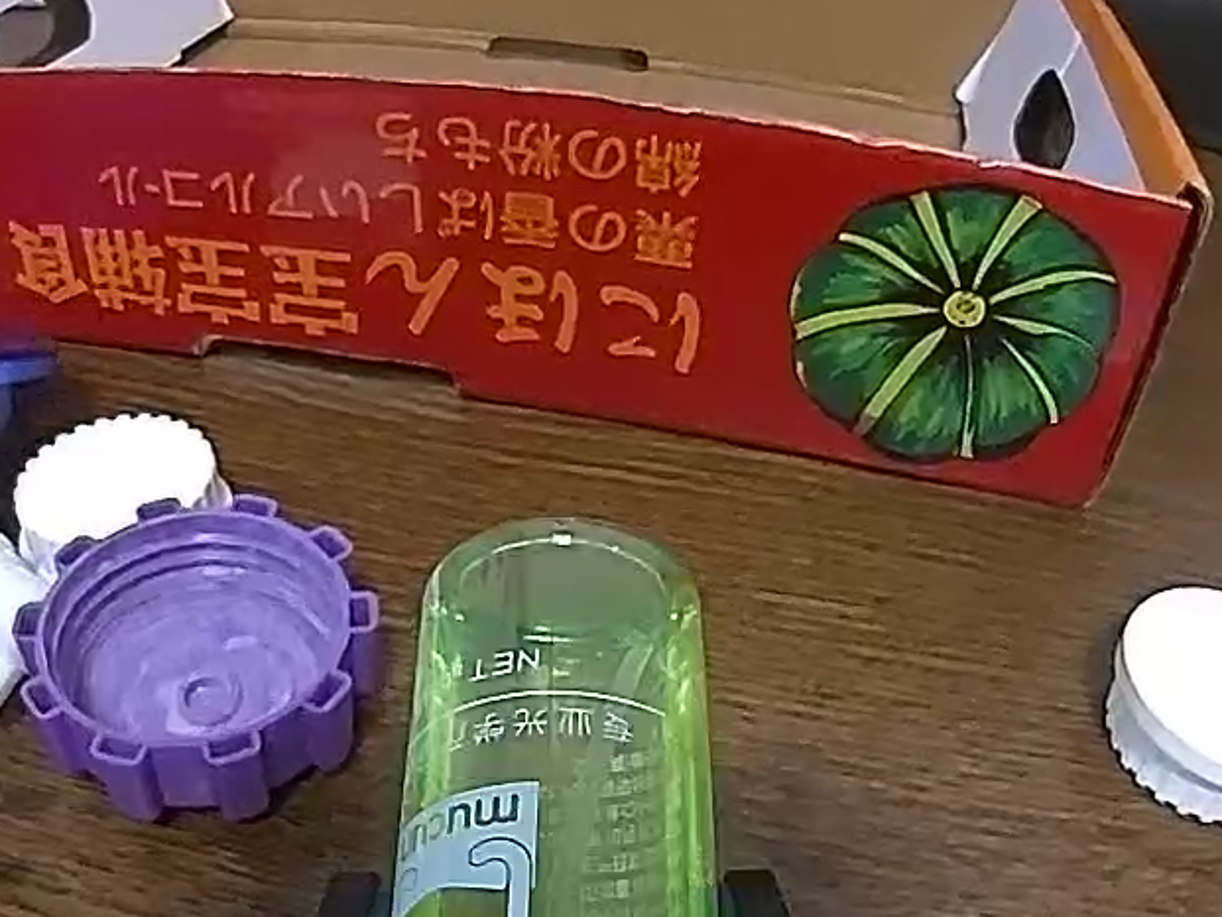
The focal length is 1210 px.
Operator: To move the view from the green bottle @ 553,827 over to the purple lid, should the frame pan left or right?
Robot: left
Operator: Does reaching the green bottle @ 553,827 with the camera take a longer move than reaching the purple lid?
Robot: no
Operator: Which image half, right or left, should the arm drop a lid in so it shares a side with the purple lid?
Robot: left
